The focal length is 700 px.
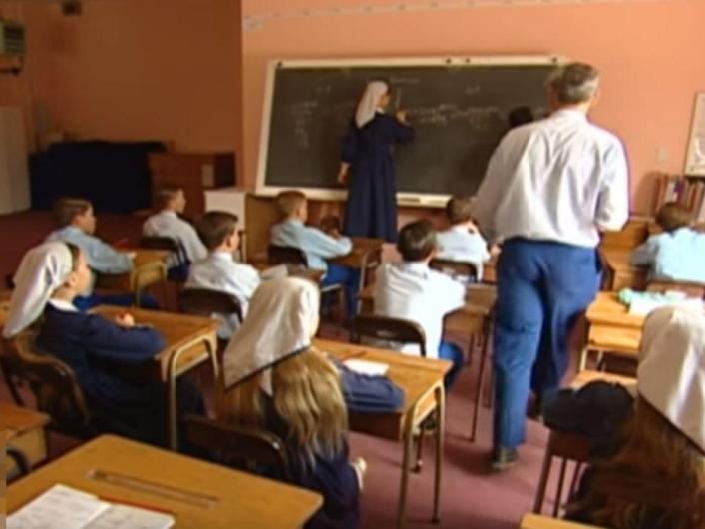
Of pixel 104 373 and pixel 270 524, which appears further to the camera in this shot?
pixel 104 373

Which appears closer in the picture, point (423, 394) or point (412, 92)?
point (423, 394)

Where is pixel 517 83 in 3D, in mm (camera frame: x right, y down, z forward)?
(1238, -1368, 5377)

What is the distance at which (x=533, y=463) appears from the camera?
315cm

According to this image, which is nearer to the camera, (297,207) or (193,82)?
(297,207)

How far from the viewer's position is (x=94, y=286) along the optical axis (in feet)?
13.1

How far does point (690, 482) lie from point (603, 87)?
13.8ft

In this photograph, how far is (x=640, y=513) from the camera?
1.81 meters

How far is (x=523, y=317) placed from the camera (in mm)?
2959

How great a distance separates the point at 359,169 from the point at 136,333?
3.41m

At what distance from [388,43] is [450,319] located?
129 inches

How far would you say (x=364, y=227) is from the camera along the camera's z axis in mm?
5735

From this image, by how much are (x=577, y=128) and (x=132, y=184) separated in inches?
316

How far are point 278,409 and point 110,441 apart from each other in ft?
1.50

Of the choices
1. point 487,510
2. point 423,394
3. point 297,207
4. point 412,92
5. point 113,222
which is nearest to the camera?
point 423,394

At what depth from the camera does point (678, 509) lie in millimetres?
1723

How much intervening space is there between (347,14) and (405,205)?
66.5 inches

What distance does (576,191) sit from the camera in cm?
287

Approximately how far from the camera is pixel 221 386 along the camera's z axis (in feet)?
6.66

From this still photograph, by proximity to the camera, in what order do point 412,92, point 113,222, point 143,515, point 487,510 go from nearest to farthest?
point 143,515, point 487,510, point 412,92, point 113,222

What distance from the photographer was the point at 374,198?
5682mm

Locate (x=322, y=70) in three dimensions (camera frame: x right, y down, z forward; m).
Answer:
(-0.26, -1.66, 5.98)

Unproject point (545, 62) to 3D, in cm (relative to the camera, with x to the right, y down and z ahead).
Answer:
(143, -150, 530)
